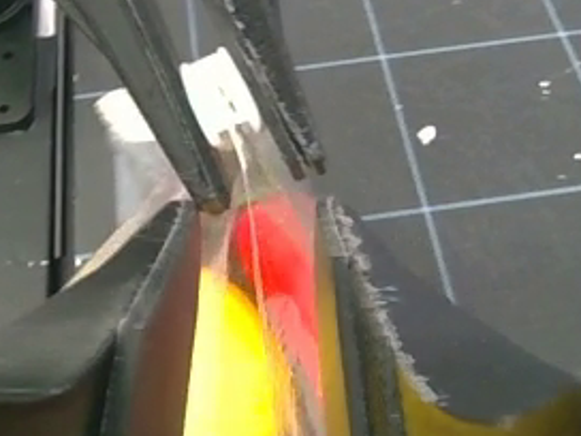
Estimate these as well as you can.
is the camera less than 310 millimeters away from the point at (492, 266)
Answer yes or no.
no
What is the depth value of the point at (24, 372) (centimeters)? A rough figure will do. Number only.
7
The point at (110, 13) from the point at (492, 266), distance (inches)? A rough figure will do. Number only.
13
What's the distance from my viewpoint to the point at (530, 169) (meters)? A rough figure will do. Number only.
0.44
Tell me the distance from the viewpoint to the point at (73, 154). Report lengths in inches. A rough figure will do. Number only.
18
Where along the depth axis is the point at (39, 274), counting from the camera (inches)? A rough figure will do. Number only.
16
